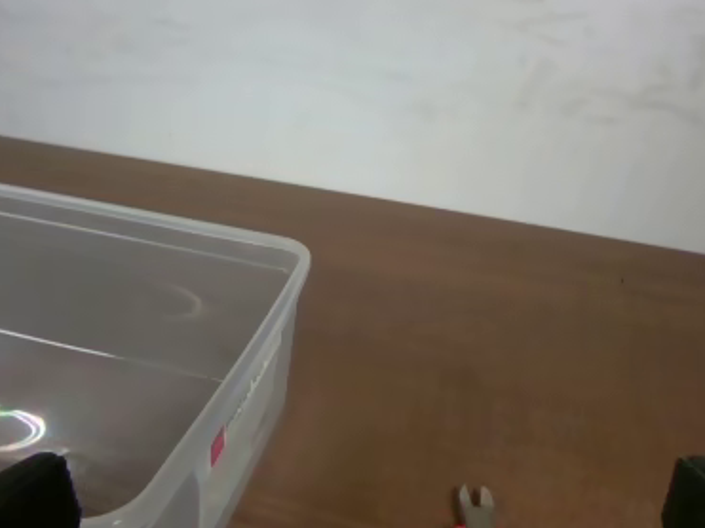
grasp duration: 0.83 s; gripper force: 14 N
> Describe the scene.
A clear plastic bin sits on the left of a brown surface in front of a pale wall. The tip of a grey, two-pronged object shows at the bottom edge, and dark gripper fingers appear in the lower corners.
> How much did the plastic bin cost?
I can't tell its price from the photo.
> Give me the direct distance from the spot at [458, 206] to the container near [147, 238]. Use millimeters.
around 371mm
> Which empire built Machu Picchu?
The Inca Empire
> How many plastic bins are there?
There is one plastic bin.
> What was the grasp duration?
0.83 s
